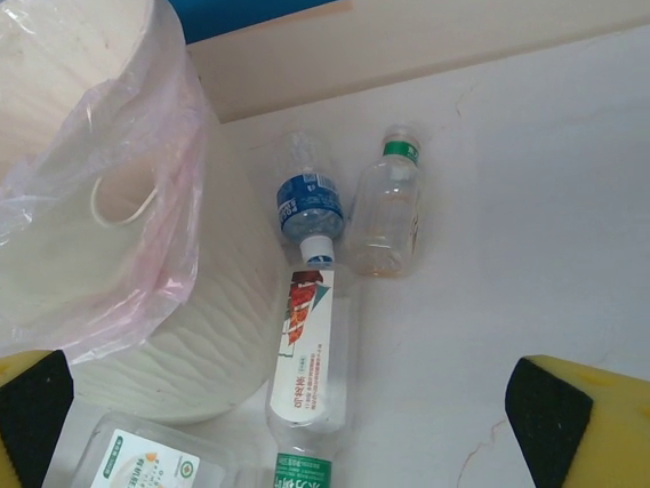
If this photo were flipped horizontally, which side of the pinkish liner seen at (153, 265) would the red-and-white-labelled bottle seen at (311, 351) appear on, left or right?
Left
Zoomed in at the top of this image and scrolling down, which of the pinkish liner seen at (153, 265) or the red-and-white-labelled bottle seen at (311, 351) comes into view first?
The pinkish liner
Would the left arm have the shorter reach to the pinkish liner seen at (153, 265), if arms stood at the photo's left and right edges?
Yes
